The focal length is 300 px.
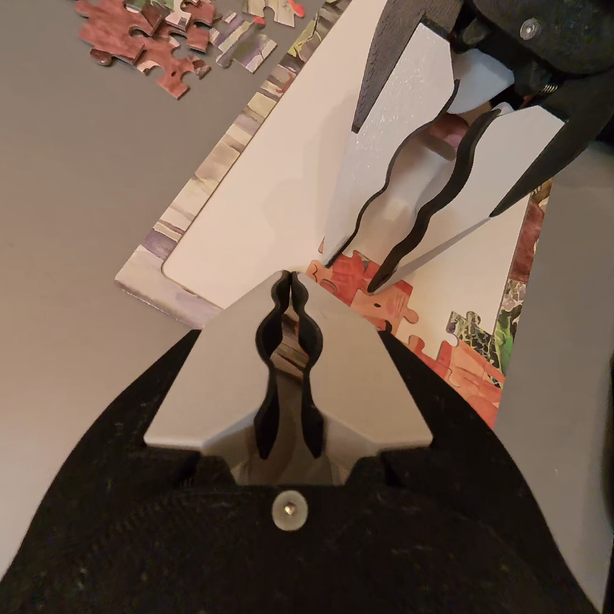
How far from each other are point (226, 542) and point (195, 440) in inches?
0.87

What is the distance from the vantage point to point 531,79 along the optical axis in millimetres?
117

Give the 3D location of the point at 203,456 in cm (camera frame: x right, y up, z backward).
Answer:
(-2.2, -3.1, -6.2)

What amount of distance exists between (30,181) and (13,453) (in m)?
0.115

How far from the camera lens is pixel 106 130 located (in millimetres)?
147

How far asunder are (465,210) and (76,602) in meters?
0.164

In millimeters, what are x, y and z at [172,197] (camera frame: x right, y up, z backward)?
(-69, 55, -151)

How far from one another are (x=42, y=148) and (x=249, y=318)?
0.135m

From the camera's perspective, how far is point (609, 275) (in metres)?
0.247

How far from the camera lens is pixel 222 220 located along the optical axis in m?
0.157

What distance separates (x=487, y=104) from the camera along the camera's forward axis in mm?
228

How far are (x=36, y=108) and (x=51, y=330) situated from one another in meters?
0.107

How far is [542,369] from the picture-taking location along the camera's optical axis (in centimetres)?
20.6

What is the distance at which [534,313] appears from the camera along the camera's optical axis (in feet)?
0.701

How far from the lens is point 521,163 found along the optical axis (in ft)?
0.424

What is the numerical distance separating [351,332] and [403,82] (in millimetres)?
101

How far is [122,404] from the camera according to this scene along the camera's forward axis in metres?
0.070

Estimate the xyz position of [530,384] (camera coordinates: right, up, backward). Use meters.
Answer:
(0.141, -0.050, -0.200)
